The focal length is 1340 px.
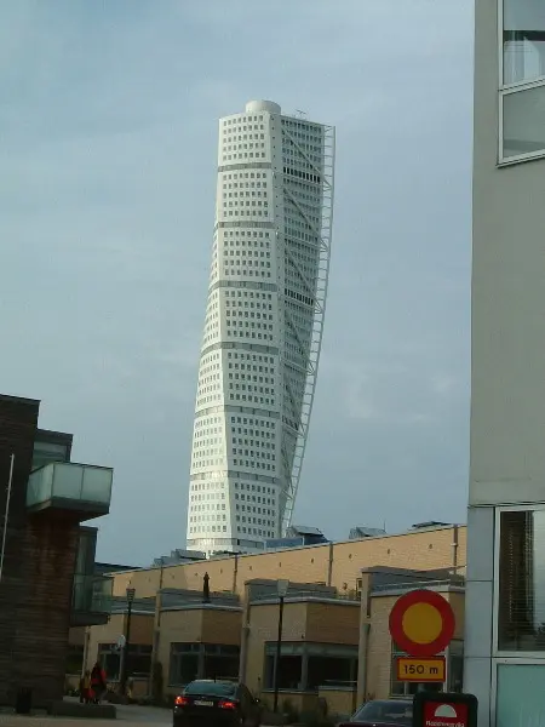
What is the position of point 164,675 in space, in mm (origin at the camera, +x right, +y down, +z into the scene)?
(-4971, 14301, 61562)

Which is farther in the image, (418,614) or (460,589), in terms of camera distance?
(460,589)

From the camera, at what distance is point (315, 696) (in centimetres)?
5081

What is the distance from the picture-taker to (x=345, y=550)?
70125 mm

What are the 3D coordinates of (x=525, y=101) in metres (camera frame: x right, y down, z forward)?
(2.19, -2.28, 11.65)

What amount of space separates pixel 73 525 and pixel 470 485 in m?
31.7

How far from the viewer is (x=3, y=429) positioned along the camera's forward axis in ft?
133

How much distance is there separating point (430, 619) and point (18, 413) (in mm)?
32230

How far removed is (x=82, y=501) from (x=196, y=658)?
72.4 feet

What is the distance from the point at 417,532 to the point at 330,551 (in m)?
7.99

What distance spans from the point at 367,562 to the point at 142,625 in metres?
11.7

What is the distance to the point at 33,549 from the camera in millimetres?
41125

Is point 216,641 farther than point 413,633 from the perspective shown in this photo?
Yes

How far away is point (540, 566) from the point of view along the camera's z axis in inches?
424

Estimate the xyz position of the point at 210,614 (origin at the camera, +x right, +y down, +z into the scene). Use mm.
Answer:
(-2782, 11208, 59875)

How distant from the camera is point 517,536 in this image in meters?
11.0

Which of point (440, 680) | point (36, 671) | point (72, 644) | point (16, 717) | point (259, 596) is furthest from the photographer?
point (72, 644)

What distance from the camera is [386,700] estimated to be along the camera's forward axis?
23203mm

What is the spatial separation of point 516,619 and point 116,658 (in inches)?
2272

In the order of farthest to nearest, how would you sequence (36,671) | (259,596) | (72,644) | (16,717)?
(72,644), (259,596), (36,671), (16,717)

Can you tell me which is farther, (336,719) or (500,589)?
(336,719)

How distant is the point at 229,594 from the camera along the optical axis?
70688mm

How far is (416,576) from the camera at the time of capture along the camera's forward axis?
170ft
